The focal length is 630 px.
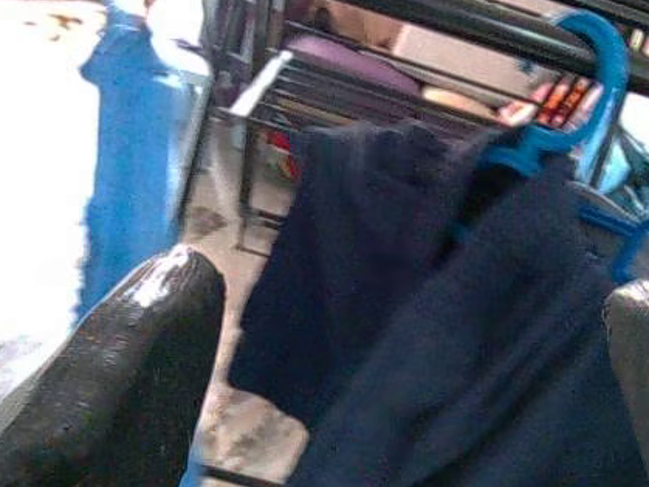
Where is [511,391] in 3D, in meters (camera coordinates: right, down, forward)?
(0.090, 0.071, 0.295)

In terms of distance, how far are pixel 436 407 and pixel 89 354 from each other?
273 mm

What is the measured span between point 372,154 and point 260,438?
834mm

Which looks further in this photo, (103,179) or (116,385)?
(103,179)

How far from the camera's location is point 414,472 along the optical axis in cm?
32.8

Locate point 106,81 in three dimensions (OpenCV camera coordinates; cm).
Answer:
(-10.0, -7.4, 29.9)

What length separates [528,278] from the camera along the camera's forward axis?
0.947 ft

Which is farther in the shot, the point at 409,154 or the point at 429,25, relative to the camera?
the point at 409,154

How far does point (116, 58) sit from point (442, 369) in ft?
0.694

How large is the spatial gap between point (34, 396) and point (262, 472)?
1.036 metres

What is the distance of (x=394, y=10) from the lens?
283 millimetres

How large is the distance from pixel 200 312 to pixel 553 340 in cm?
23.0

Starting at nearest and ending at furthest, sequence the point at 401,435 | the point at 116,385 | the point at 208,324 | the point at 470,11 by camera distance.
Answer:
1. the point at 116,385
2. the point at 208,324
3. the point at 470,11
4. the point at 401,435

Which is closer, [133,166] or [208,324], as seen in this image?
[208,324]

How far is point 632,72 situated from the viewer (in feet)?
0.926

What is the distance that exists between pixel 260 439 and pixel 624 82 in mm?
937

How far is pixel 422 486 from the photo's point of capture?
0.341 meters

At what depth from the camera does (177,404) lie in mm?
83

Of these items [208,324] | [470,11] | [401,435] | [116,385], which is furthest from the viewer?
[401,435]

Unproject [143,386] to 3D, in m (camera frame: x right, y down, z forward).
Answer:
(-0.020, 0.016, 0.072)

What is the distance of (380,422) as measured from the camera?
0.334 meters

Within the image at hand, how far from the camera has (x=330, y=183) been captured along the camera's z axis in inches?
14.82

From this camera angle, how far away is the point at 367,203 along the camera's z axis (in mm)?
361
